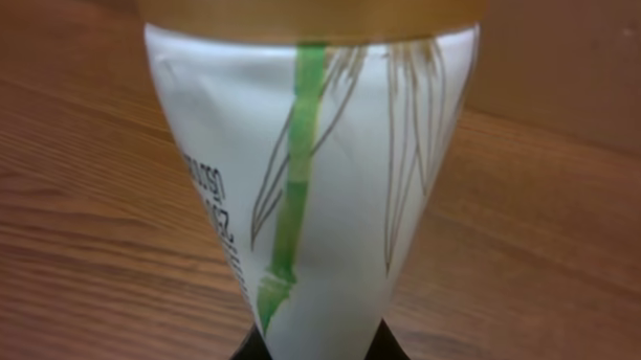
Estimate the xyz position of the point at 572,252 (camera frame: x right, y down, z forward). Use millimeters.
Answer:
(215, 62, 287)

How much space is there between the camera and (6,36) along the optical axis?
0.405 metres

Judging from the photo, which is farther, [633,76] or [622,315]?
[633,76]

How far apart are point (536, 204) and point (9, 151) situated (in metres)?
0.489

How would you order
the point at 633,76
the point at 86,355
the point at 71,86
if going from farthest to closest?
1. the point at 71,86
2. the point at 633,76
3. the point at 86,355

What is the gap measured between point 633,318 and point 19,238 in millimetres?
478

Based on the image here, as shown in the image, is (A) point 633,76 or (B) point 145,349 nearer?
(B) point 145,349

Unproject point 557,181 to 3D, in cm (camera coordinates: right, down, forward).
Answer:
(23.3, 0.2, 33.1)

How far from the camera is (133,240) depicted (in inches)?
10.56

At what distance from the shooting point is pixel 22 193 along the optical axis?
28.6 cm

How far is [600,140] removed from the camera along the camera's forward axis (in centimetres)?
36.5

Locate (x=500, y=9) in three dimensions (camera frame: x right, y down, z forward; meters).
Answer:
(0.163, -0.154, 0.306)

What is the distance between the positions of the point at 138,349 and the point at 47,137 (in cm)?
22.9

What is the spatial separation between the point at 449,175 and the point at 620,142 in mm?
200

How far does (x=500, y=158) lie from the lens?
34.3cm

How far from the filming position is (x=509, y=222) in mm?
301

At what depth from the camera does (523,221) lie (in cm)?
30.2

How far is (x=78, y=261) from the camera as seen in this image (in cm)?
25.5

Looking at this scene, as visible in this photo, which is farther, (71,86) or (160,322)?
(71,86)

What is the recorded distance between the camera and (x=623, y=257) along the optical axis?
0.942 feet

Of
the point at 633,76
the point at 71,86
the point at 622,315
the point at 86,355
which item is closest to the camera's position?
the point at 86,355

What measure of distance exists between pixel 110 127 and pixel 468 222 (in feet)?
1.156

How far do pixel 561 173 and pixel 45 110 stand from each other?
52.5 cm
